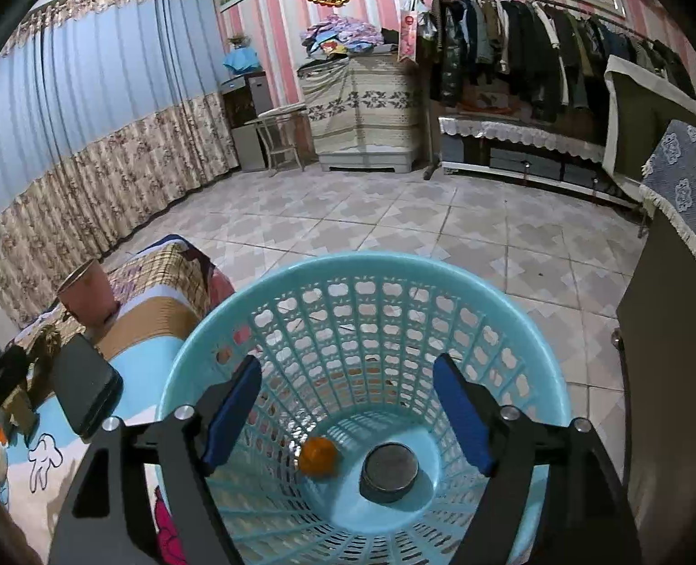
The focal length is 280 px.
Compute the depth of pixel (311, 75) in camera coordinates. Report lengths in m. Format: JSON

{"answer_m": 1.55}

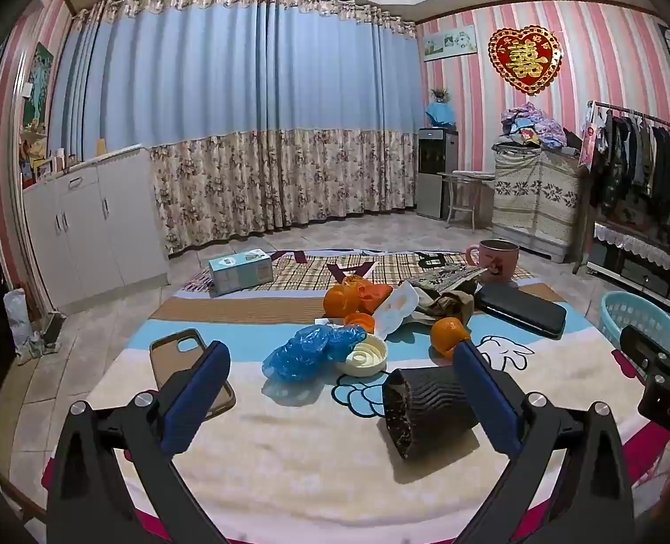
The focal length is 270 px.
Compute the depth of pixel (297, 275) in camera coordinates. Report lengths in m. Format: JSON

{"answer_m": 0.50}

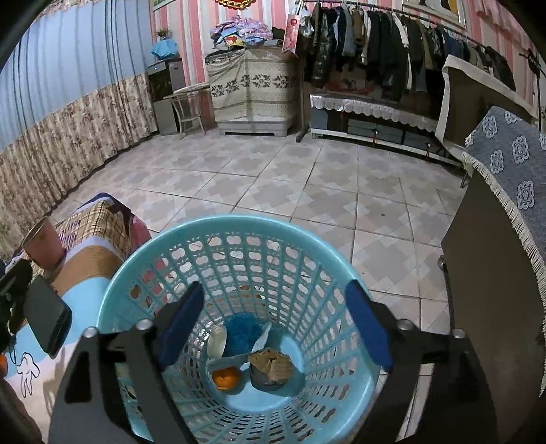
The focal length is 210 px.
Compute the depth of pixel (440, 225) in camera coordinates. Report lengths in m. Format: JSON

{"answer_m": 0.88}

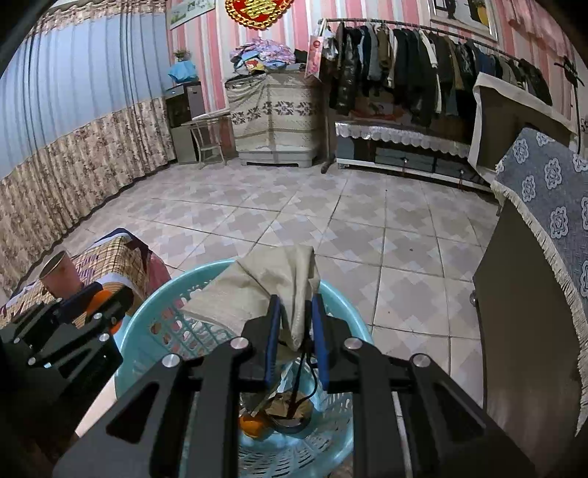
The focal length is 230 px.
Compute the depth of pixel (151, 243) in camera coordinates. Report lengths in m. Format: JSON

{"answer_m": 1.17}

